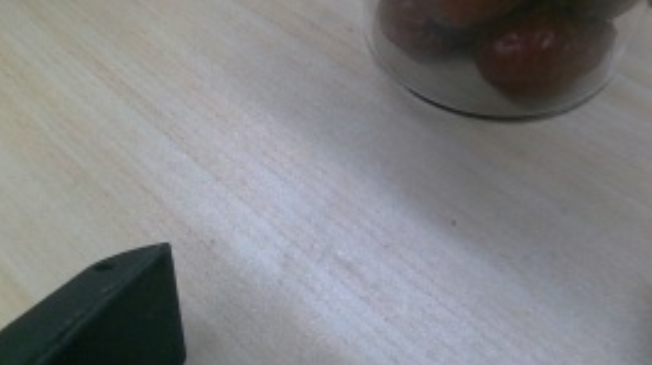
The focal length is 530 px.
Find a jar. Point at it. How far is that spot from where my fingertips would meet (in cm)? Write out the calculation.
Where the fingertips would meet: pixel (433, 260), depth ≈ 11.2 cm
Jar: pixel (501, 13), depth ≈ 9.8 cm
Forward = object depth − fingertip depth = 9.8 − 11.2 = -1.4 cm
Right of the fingertips ≈ 1.1 cm
Down from the fingertips ≈ -4.7 cm
Total distance = √(forward² + right² + down²) = √((-1.4)² + 1.1² + (-4.7)²) = 5.0 cm
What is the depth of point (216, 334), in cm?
9.9
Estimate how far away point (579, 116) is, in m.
0.121
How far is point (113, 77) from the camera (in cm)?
12.7
